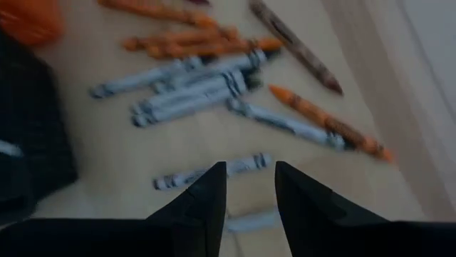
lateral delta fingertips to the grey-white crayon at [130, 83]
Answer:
left: 3.2 in
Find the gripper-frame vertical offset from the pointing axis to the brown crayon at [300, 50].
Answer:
up: 2.0 in
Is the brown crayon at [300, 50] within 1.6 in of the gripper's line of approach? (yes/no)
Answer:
no
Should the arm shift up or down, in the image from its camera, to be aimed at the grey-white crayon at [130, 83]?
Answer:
up
